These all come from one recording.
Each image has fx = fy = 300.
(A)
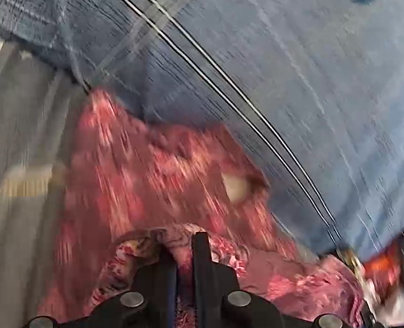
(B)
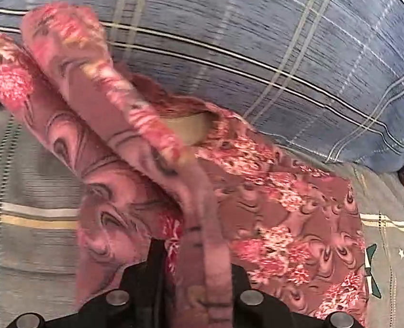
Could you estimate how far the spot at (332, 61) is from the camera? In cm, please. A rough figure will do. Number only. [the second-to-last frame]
29
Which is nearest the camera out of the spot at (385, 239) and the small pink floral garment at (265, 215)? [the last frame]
small pink floral garment at (265, 215)
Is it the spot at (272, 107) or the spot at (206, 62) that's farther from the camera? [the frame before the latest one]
spot at (272, 107)
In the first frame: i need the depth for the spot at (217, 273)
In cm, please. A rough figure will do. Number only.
9
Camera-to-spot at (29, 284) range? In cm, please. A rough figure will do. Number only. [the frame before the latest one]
14
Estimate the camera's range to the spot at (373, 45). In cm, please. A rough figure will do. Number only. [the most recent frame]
24
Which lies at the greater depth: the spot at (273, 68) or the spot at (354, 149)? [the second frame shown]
spot at (354, 149)
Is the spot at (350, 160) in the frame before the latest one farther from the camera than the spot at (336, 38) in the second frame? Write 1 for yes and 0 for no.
1
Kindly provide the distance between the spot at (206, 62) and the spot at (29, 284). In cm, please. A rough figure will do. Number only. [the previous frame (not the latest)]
23
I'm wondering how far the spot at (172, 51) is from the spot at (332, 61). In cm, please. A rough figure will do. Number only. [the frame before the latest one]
18
